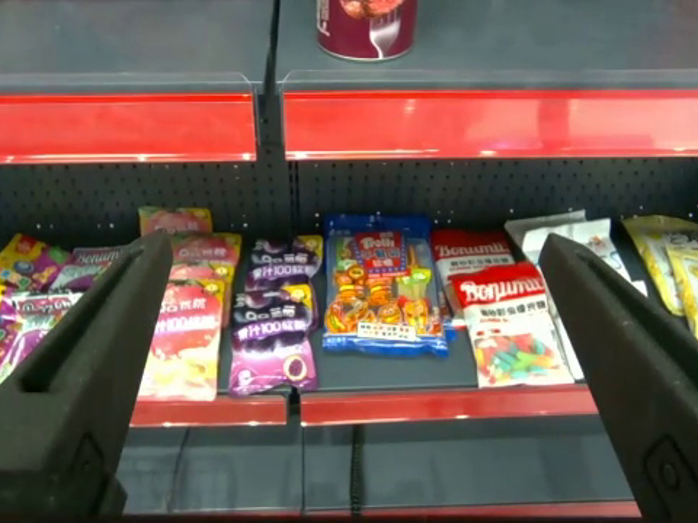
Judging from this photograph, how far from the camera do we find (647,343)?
90mm

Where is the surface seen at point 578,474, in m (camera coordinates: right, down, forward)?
(0.452, 0.422, 0.941)

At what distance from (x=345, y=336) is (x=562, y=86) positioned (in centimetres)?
40.7

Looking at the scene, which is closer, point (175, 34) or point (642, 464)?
point (642, 464)

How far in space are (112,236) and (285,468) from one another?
54.5 cm

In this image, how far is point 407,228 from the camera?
0.739 metres

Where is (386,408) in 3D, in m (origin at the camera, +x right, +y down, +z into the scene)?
(0.048, 0.190, 0.602)

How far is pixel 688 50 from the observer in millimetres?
312

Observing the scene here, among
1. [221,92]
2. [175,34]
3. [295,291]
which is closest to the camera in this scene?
[221,92]

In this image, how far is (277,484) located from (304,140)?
2.621ft

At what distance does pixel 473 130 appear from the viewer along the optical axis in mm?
287

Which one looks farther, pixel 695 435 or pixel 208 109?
pixel 208 109

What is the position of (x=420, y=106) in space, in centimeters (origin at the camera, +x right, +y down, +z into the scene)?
(4.2, -9.0, 27.8)

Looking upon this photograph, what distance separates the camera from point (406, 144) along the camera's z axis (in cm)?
28.8

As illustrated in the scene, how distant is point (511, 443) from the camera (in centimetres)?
96.5

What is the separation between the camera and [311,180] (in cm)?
70.8

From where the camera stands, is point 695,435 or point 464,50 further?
point 464,50

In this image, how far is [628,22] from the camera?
1.126 ft

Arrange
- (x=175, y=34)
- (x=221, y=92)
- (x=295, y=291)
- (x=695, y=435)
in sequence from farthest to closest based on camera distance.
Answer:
(x=295, y=291)
(x=175, y=34)
(x=221, y=92)
(x=695, y=435)

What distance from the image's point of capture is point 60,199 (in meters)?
0.699

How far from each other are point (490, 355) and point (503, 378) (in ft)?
0.107

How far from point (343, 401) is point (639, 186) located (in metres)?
0.587

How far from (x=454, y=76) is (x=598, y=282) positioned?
20.6cm
